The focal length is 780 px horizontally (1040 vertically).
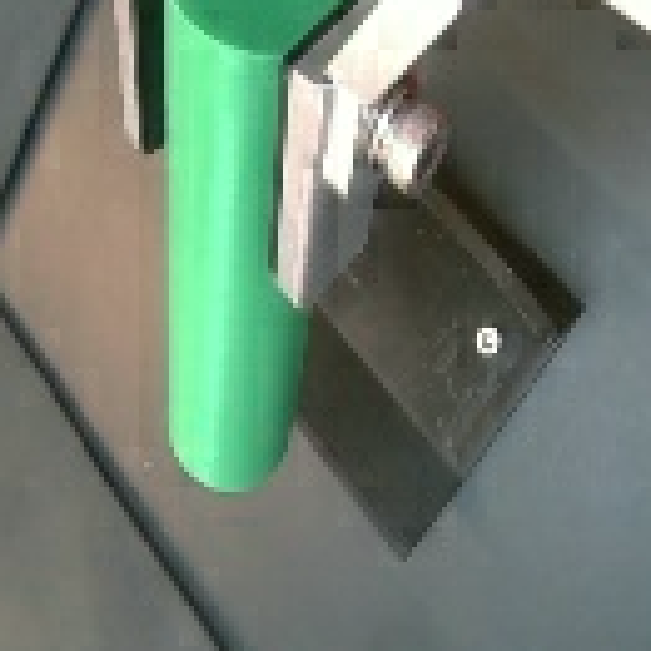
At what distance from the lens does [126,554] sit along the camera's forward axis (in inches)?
16.99

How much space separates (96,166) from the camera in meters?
0.44

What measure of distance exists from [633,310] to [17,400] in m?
0.34

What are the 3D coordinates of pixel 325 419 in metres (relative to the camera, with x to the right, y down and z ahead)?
(-0.001, 0.033, 0.362)

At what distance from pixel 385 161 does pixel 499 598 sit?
0.930 ft

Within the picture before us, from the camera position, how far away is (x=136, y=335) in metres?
0.44

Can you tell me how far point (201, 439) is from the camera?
0.18m

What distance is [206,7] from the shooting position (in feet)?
0.40

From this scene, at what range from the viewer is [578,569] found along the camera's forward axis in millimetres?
353

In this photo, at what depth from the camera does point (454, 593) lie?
0.38m

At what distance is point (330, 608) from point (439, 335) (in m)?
0.12

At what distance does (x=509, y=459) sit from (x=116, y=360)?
22.3 centimetres

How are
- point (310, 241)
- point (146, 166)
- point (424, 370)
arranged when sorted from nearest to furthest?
point (310, 241), point (424, 370), point (146, 166)

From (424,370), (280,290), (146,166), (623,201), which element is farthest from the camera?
(146,166)

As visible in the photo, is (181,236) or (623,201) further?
(623,201)

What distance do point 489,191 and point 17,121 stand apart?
27.9cm

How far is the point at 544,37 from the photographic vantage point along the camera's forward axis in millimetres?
344

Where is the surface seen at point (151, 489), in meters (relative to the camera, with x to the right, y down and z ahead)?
(-0.101, 0.072, 0.443)

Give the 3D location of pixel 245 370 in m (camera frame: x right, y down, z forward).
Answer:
(-0.017, 0.007, 0.161)

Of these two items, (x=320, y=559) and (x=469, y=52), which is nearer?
(x=469, y=52)

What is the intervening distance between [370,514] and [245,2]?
0.25 metres

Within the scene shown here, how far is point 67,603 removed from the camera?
41.6 cm

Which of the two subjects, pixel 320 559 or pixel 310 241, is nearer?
pixel 310 241
